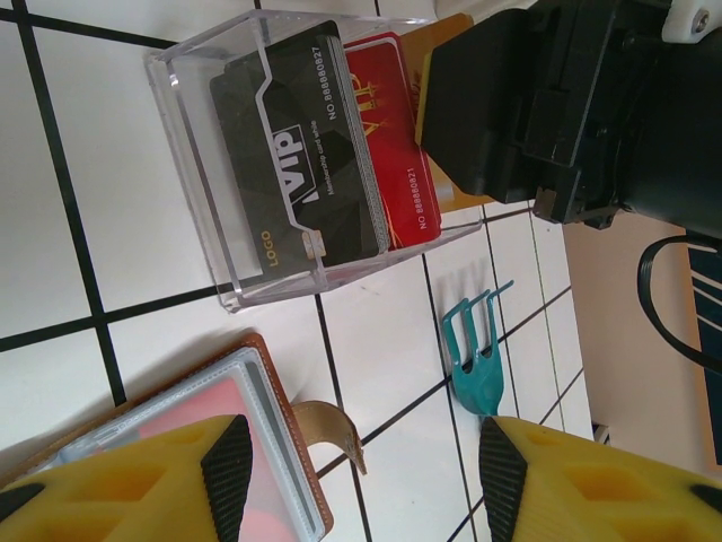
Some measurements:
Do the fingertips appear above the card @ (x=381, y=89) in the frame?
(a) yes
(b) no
b
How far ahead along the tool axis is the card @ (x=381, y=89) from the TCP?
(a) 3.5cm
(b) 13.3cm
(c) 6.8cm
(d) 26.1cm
b
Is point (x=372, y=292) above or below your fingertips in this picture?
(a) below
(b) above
b
